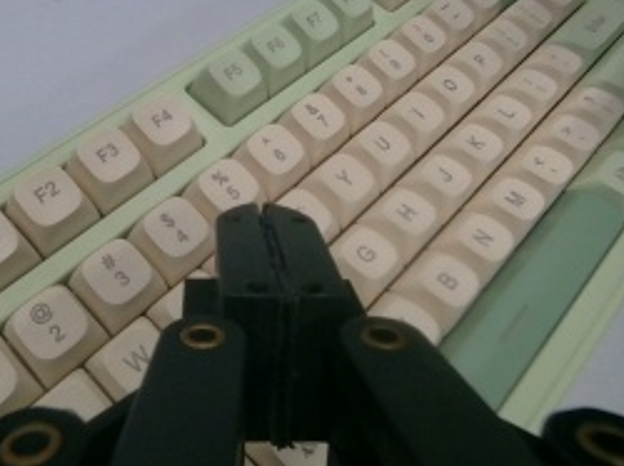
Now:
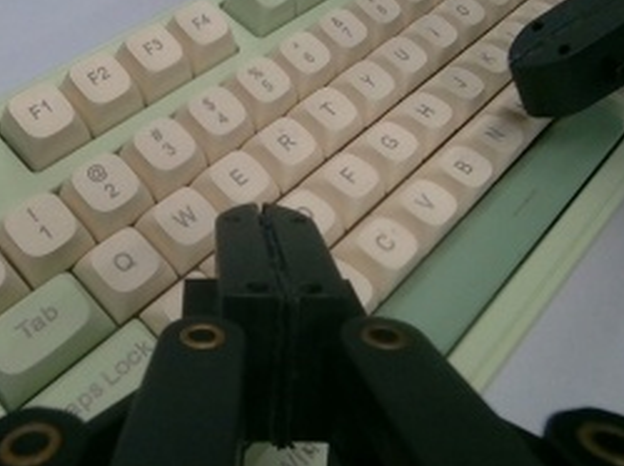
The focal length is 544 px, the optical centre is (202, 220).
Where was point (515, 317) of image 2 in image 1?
hidden
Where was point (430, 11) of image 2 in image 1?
[412, 87]
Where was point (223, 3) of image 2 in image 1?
[189, 87]
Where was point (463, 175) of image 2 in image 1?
[446, 291]
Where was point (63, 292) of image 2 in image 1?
hidden
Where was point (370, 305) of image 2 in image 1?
hidden
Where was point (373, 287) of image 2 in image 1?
hidden
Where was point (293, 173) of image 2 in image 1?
hidden
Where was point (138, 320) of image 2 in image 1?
out of view
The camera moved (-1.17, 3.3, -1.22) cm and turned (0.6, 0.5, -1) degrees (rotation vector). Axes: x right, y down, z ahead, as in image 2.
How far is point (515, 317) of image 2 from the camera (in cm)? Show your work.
In image 1: hidden, so can't triangulate
Estimated depth ≈ 13.5 cm
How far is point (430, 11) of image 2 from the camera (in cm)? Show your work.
In image 1: (412, 87)
Lens distortion: small
Corrected for the turn = (412, 87) rotated by (-0.6, -0.5, 1) degrees = (408, 97)
Disparity in y = 97 − 11 = 86 px
Pixels from centre = 97 − 220 = -123 px
Depth = (focal length × move down − pixels from centre × move ahead) / disparity = (544 × 3.3 − (-123) × (-1.22)) / 86 = (1795.2 − 150.06) / 86 = 1645.14 / 86 = 19.1 cm
